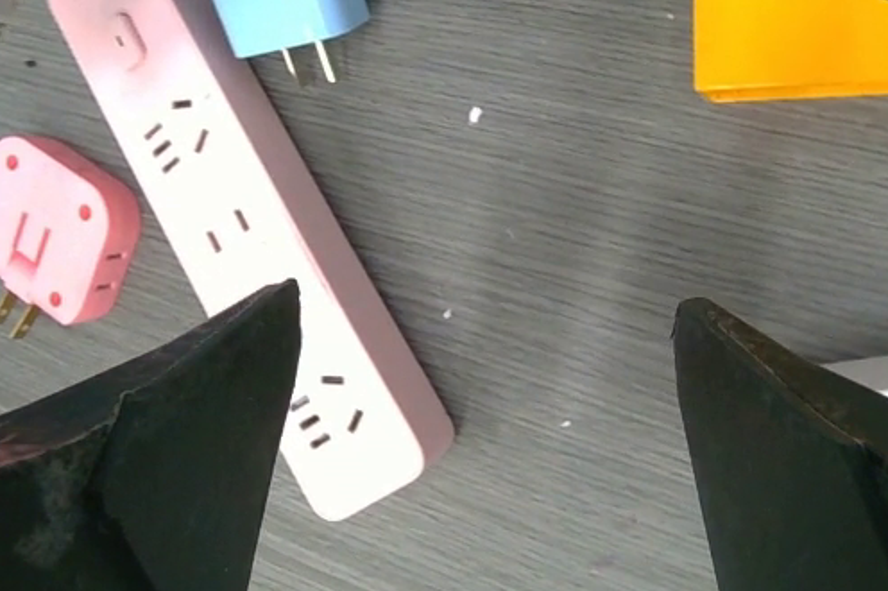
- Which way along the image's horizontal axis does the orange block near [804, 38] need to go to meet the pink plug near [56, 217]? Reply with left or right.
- Left
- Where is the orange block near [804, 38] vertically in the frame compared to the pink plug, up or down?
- Up
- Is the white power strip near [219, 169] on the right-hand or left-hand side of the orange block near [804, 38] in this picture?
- Left
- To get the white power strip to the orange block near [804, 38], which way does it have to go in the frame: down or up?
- Up
